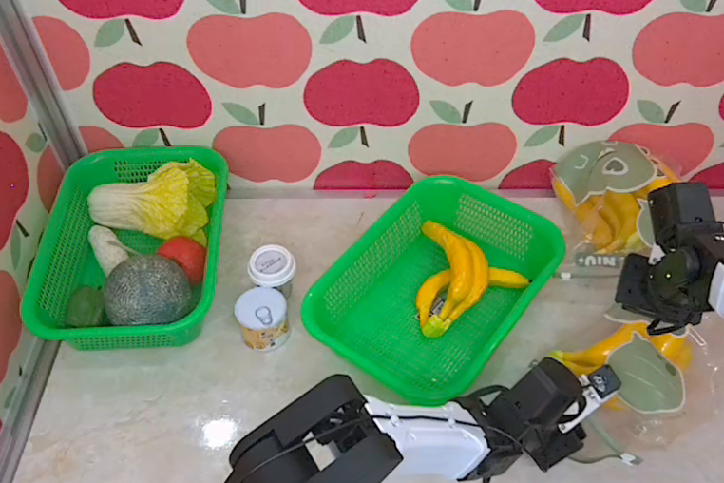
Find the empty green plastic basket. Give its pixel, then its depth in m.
(366, 302), 1.077 m
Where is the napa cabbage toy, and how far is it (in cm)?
(175, 201), 108.6 cm
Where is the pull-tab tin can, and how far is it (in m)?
(261, 313), 1.008 m
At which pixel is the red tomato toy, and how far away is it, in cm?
(181, 249), 106.6 cm
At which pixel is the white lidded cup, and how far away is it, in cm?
(272, 266), 104.8 cm
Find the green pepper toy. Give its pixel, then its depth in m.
(86, 306), 1.015 m
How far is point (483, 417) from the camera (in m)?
0.742
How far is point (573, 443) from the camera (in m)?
0.846
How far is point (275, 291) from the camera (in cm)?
102.5
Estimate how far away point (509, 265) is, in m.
1.101
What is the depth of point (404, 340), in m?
1.045
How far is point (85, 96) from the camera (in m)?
1.117
